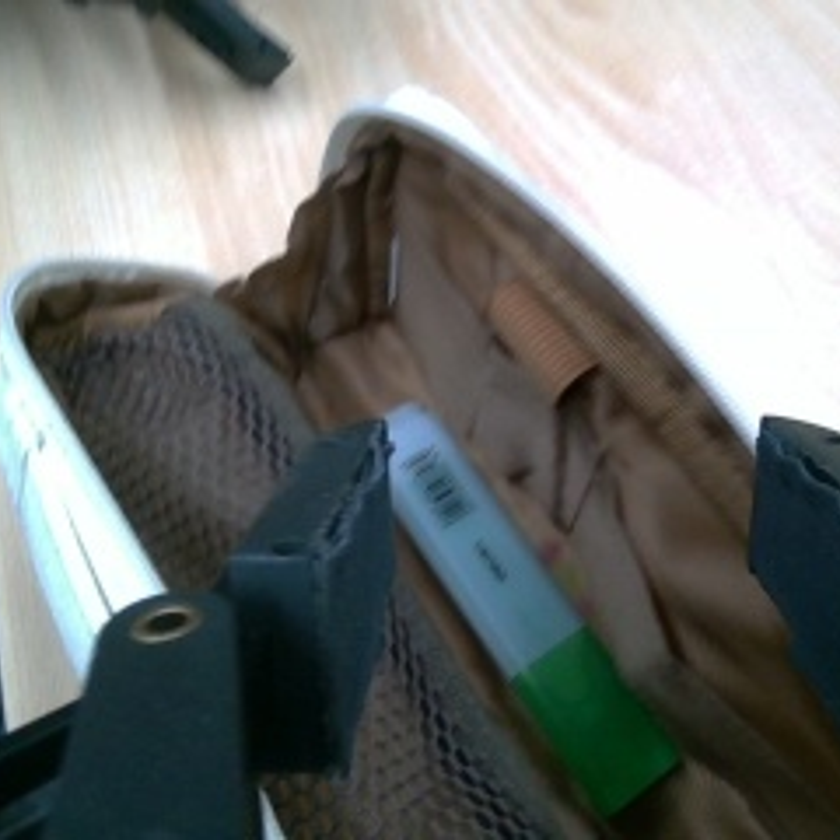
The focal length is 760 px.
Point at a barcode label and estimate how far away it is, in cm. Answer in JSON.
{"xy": [435, 481], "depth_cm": 21.3}
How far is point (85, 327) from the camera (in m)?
0.171
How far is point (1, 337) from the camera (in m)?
0.144
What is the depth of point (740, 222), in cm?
26.6
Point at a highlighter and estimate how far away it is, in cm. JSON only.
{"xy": [610, 743], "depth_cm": 18.3}
